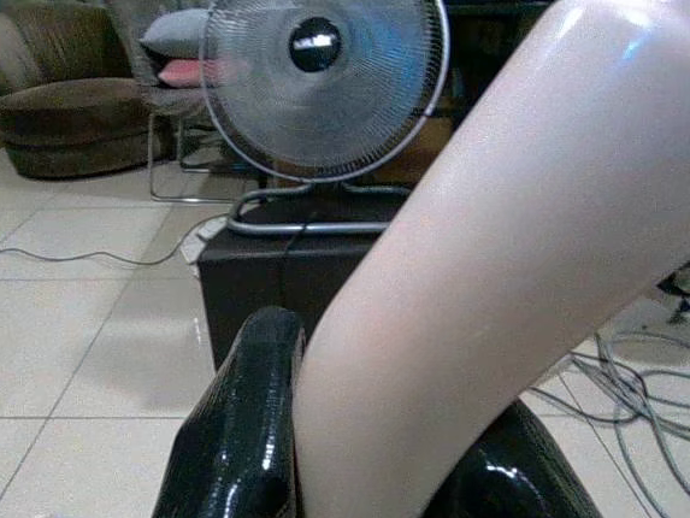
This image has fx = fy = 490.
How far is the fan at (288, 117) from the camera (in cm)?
84.4
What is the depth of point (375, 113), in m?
0.83
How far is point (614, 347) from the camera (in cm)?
102.7
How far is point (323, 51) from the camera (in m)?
0.79
